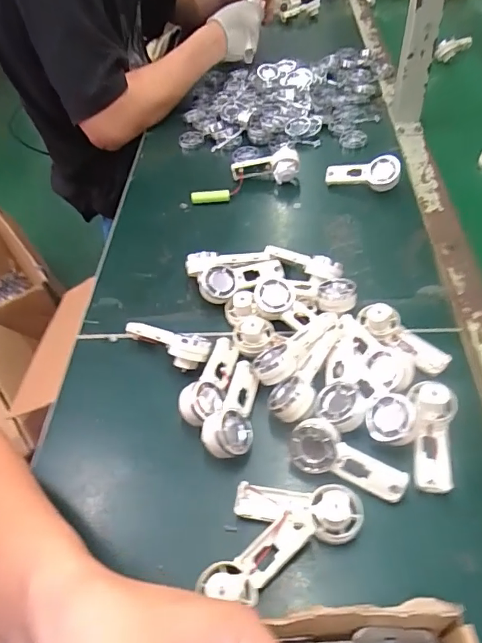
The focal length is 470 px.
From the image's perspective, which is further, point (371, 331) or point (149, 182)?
point (149, 182)

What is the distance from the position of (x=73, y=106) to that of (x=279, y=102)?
1.031 feet

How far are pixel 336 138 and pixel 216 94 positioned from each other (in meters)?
0.232

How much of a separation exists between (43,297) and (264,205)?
2.309 feet

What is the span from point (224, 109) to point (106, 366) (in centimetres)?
46.5

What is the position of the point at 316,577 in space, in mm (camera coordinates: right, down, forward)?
(56, 187, 345)

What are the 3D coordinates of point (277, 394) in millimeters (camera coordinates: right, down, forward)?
(33, 64, 418)

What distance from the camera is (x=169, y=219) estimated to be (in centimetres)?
61.9

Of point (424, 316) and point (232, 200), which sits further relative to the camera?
point (232, 200)

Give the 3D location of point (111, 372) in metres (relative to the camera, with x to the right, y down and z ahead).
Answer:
(-0.131, 0.052, 0.476)

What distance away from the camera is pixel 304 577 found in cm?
34.4

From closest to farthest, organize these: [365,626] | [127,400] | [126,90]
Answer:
[365,626]
[127,400]
[126,90]

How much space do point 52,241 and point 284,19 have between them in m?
1.366

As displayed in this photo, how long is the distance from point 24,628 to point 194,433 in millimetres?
212

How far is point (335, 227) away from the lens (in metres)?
0.579

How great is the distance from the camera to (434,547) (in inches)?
13.75

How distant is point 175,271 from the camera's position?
55.0cm

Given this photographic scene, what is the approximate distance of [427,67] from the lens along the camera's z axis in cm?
67.6

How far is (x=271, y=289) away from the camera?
0.482 metres

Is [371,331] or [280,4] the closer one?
[371,331]

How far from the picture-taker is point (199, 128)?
2.385 feet

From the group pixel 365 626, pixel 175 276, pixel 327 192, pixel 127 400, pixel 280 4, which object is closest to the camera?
pixel 365 626

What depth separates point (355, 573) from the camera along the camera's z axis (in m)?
0.346
